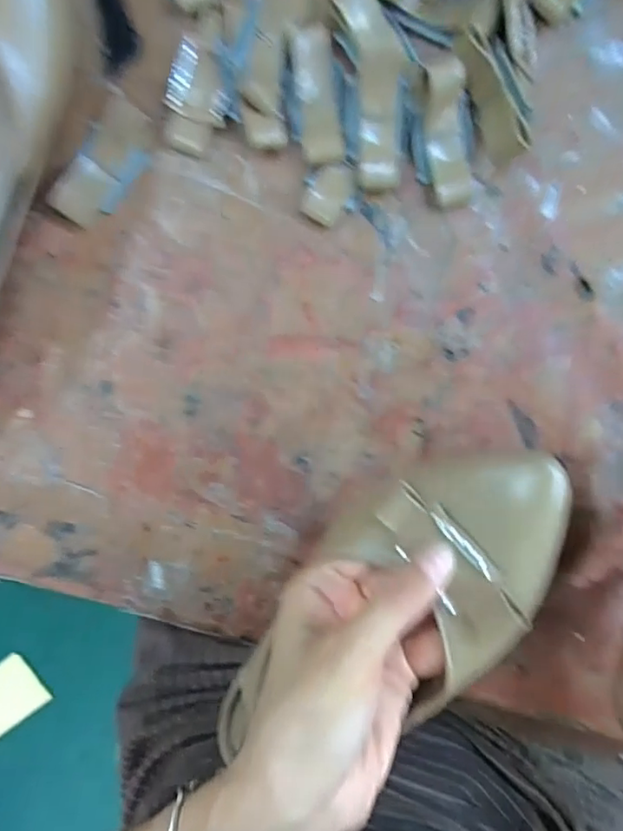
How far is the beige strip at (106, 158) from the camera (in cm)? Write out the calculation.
Edge pixels: (140, 111), (71, 222)
Physical span ~ 6.8 cm
Span in the image = sqrt((140 - 71)**2 + (222 - 111)**2) = 131 px
Focal length ~ 550 px
Distance from the camera = focal length * physical span / span in the image = 550 * 6.8 / 131 = 28.5 cm
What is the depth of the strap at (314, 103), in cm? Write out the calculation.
Edge pixels: (306, 26), (324, 164)
Physical span ~ 7.0 cm
Span in the image = sqrt((324 - 306)**2 + (164 - 26)**2) = 139 px
Distance from the camera = focal length * physical span / span in the image = 550 * 7.0 / 139 = 27.7 cm
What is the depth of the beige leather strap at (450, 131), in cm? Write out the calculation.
Edge pixels: (442, 57), (451, 208)
Physical span ~ 7.6 cm
Span in the image = sqrt((451 - 442)**2 + (208 - 57)**2) = 151 px
Distance from the camera = focal length * physical span / span in the image = 550 * 7.6 / 151 = 27.7 cm
